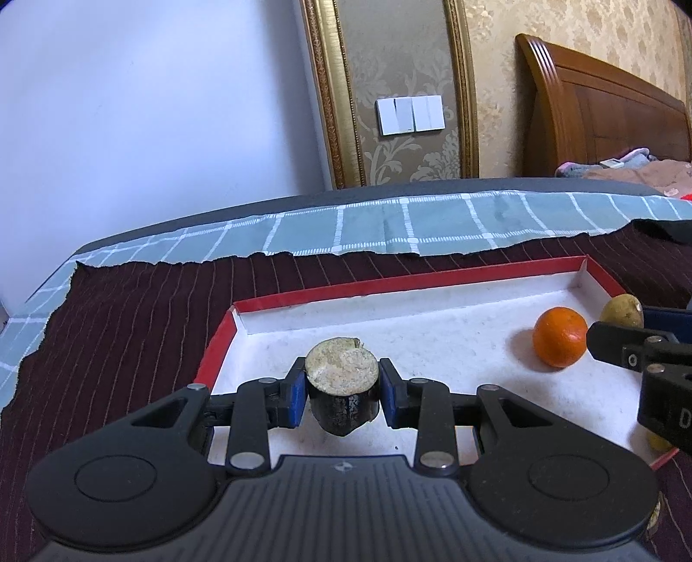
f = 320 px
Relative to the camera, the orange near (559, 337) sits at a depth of 176 mm.
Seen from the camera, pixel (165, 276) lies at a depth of 380 mm.
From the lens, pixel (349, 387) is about 126 mm away.
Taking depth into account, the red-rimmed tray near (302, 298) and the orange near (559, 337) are 188 mm apart.
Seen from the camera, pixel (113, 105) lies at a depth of 570 mm.
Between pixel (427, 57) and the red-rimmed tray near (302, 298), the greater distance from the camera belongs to pixel (427, 57).
